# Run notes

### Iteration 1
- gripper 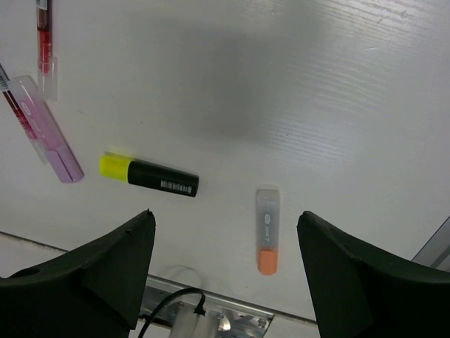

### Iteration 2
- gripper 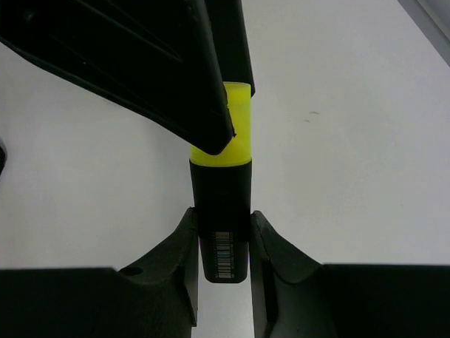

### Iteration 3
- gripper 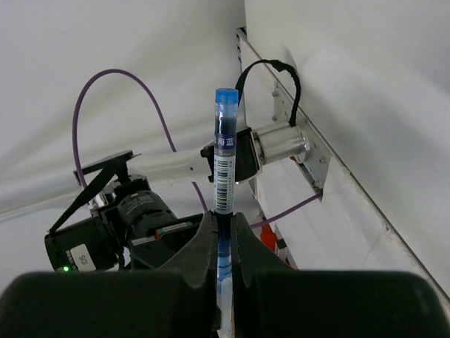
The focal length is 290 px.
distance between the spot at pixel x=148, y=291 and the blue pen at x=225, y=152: 9.0 cm
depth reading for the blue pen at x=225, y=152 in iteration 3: 12.0 cm
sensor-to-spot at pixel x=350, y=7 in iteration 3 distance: 29.2 cm
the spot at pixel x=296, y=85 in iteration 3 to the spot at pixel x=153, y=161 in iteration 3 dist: 27.6 cm
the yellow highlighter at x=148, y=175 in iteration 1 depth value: 30.5 cm
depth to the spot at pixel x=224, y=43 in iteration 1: 23.3 cm
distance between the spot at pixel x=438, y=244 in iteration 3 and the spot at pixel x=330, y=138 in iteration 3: 19.6 cm
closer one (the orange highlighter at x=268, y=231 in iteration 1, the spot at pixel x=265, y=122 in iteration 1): the spot at pixel x=265, y=122 in iteration 1
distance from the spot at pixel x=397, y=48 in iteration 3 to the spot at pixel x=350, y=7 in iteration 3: 7.5 cm
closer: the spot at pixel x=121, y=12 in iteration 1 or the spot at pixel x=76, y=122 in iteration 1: the spot at pixel x=121, y=12 in iteration 1
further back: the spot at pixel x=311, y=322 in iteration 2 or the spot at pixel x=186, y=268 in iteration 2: the spot at pixel x=186, y=268 in iteration 2
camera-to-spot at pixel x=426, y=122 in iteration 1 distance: 23.4 cm
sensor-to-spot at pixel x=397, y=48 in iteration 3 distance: 25.1 cm
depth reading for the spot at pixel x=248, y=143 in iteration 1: 27.6 cm
